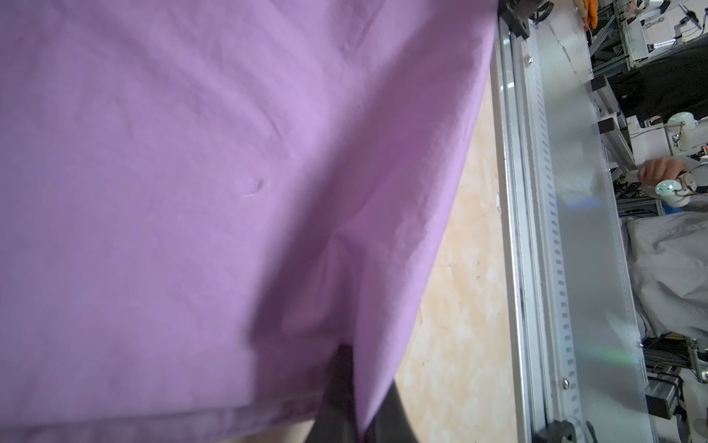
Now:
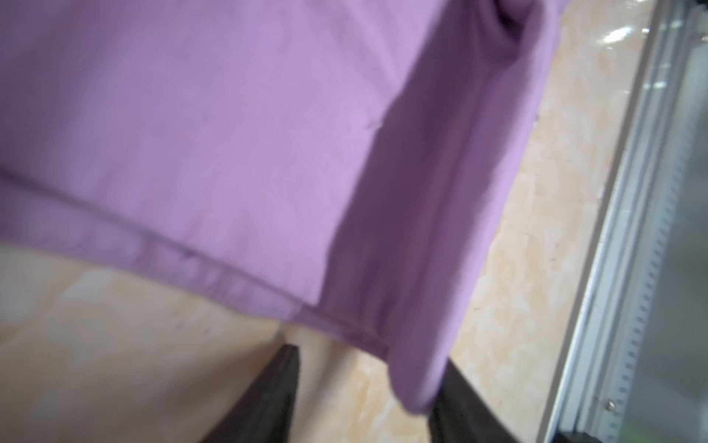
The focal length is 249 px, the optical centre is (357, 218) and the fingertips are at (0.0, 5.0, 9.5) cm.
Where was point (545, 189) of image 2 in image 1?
[452, 218]
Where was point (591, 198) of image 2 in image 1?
[492, 209]
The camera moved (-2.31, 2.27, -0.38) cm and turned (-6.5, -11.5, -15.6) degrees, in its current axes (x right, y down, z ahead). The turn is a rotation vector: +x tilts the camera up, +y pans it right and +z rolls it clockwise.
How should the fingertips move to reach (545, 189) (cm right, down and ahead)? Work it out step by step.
Match in image 1: (452, 218)
Lens distortion: small
Without the rotation = (452, 218) rotated by (6.5, 11.5, 15.6) degrees = (514, 224)
Disparity in y = 224 - 189 = 35 px
Pixels from centre = 224 - 218 = 6 px
Depth = (focal length · move down - pixels from centre · move ahead) / disparity = (249 · 2.27 - 6 · (-0.38)) / 35 = (565.23 - (-2.28)) / 35 = 567.51 / 35 = 16.2 cm
Right of the camera = (x - centre x) · depth / focal length = (545 - 357) · 16.2 / 249 = 12.2 cm
Down from the camera = (y - centre y) · depth / focal length = (189 - 218) · 16.2 / 249 = -1.9 cm
Offset = (right, down, depth) - fingertips = (12.2, -1.9, 16.2) - (0.0, 5.0, 9.5) = (12.2, -6.9, 6.7) cm
Is that point where the fingertips would close? no
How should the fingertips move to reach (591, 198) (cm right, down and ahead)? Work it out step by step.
Match in image 1: (492, 209)
Lens distortion: small
Without the rotation = (492, 209) rotated by (6.5, 11.5, 15.6) degrees = (567, 227)
Disparity in y = 227 - 198 = 29 px
Pixels from centre = 227 - 218 = 9 px
Depth = (focal length · move down - pixels from centre · move ahead) / disparity = (249 · 2.27 - 9 · (-0.38)) / 29 = (565.23 - (-3.42)) / 29 = 568.65 / 29 = 19.6 cm
Right of the camera = (x - centre x) · depth / focal length = (591 - 357) · 19.6 / 249 = 18.4 cm
Down from the camera = (y - centre y) · depth / focal length = (198 - 218) · 19.6 / 249 = -1.6 cm
Offset = (right, down, depth) - fingertips = (18.4, -1.6, 19.6) - (0.0, 5.0, 9.5) = (18.4, -6.6, 10.1) cm
Is that point where the fingertips would close? no
